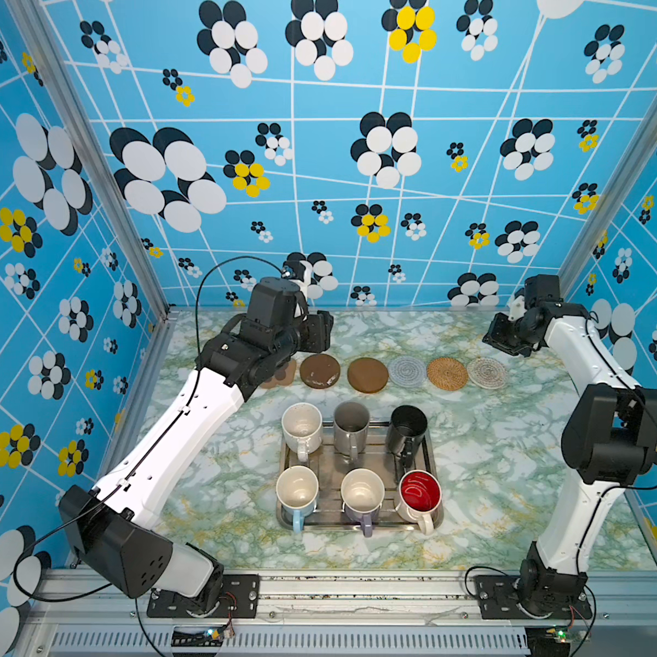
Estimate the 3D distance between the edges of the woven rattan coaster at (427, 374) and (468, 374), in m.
0.106
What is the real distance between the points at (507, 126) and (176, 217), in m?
0.799
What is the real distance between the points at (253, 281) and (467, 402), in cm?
69.0
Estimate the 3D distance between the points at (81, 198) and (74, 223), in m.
0.069
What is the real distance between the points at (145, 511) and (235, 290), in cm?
88.3
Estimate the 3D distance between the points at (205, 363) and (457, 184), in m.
0.772
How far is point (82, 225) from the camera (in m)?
0.891
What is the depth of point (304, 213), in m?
1.032
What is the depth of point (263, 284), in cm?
54.3
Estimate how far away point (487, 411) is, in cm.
100.9
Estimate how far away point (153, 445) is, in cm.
44.4
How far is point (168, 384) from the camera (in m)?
1.063
